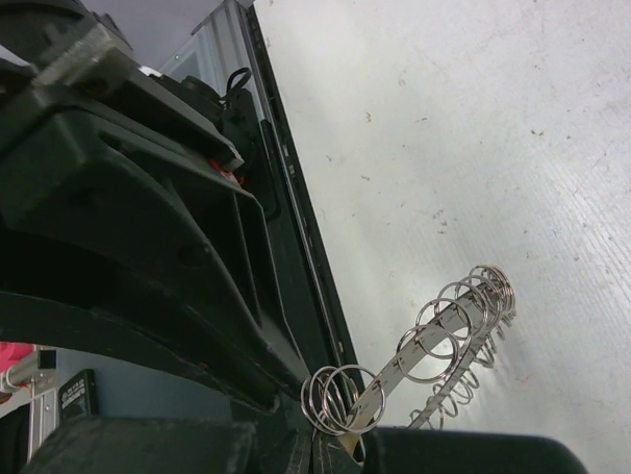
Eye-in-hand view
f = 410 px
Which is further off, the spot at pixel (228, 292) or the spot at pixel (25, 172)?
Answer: The spot at pixel (228, 292).
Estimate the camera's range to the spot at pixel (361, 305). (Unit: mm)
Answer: 375 mm.
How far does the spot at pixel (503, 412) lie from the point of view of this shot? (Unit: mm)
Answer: 293 mm.
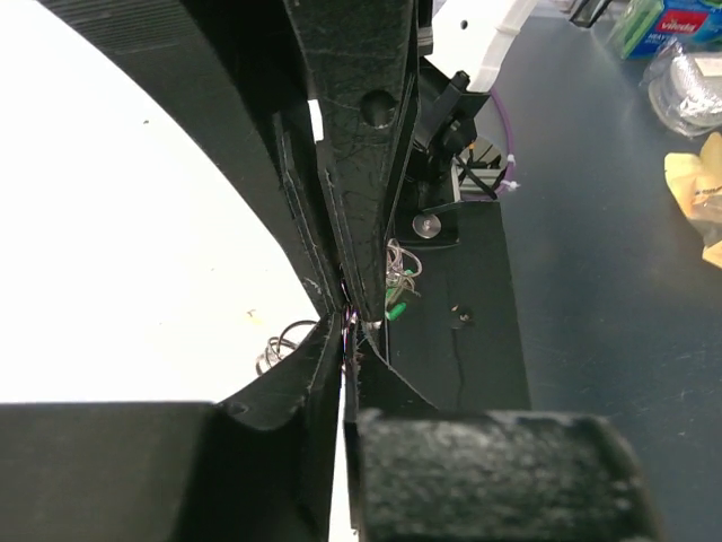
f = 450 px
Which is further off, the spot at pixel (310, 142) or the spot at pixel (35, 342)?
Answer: The spot at pixel (35, 342).
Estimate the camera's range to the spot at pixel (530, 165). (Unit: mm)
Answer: 519 mm.
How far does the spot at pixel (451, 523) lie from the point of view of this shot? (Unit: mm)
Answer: 29 mm.
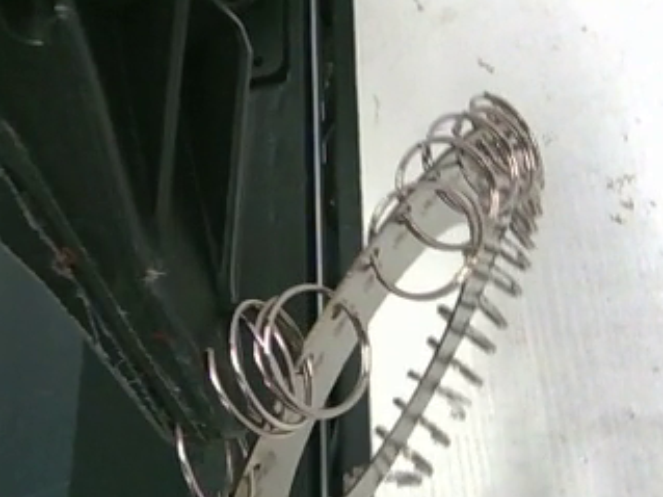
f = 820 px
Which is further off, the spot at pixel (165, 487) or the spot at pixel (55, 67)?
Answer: The spot at pixel (165, 487).
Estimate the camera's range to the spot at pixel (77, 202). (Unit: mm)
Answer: 111 mm.
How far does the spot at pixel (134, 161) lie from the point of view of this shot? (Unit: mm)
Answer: 118 mm.
